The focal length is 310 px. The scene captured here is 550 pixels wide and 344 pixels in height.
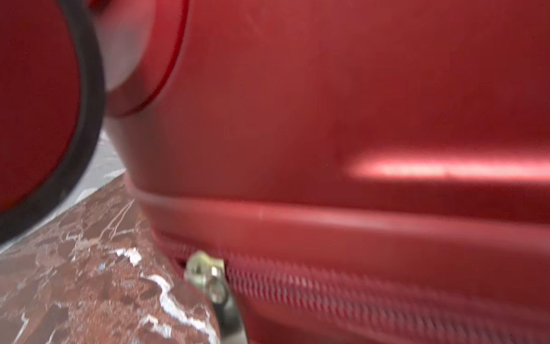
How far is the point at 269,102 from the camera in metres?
0.068

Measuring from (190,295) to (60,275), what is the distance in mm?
183

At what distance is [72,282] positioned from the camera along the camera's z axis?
305 millimetres

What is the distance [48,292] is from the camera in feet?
0.986

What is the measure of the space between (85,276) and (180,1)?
334 mm

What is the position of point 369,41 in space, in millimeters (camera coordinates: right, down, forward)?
(16, -20, 55)

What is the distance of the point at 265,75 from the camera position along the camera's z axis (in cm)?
6.5

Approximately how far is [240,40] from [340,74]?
0.070 feet

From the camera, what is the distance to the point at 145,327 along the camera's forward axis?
0.233 metres

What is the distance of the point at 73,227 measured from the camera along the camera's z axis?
404 millimetres

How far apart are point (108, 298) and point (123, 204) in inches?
6.76

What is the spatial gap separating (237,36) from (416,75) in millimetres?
34

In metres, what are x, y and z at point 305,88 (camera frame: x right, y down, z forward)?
(0.006, -0.015, 0.063)

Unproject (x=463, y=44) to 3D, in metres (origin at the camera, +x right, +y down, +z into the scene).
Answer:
(0.028, -0.017, 0.050)

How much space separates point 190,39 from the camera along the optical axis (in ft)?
0.221

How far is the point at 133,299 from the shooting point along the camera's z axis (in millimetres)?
261

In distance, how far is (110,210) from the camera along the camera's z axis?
414 mm

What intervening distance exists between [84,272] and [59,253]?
0.075 m
